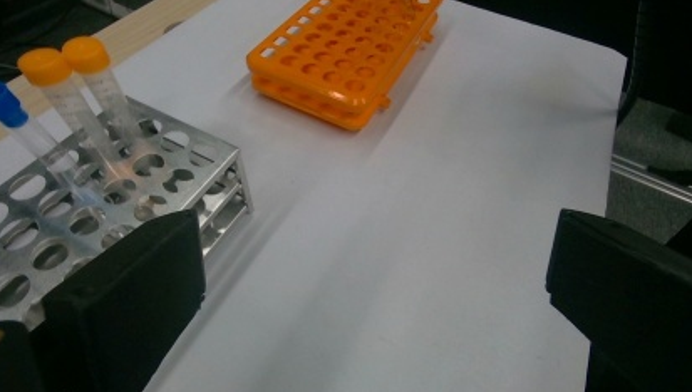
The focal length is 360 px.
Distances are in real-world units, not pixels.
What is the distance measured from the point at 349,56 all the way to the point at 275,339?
0.257m

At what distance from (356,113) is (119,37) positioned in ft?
1.099

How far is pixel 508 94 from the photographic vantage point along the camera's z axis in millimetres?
408

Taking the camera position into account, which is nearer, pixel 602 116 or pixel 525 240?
pixel 525 240

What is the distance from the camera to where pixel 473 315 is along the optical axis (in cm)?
26.3

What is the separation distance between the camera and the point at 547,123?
38.7 centimetres

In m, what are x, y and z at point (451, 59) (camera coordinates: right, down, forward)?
(0.127, -0.164, 0.437)

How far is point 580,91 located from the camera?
0.421 meters

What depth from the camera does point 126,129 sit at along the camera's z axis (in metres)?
0.237

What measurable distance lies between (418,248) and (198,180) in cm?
17.1

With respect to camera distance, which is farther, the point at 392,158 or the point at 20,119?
the point at 392,158

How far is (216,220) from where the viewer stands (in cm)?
27.0

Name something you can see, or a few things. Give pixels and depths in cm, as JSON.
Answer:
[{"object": "metal rack", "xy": [89, 205], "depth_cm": 20.4}]

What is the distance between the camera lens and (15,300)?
17.2cm

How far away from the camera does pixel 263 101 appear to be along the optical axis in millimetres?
369

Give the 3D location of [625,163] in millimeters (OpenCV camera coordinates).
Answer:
(979, -114, 1276)

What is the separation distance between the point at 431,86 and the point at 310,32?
0.143 m

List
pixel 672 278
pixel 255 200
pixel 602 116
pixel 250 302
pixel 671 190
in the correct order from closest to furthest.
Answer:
pixel 672 278
pixel 250 302
pixel 255 200
pixel 602 116
pixel 671 190
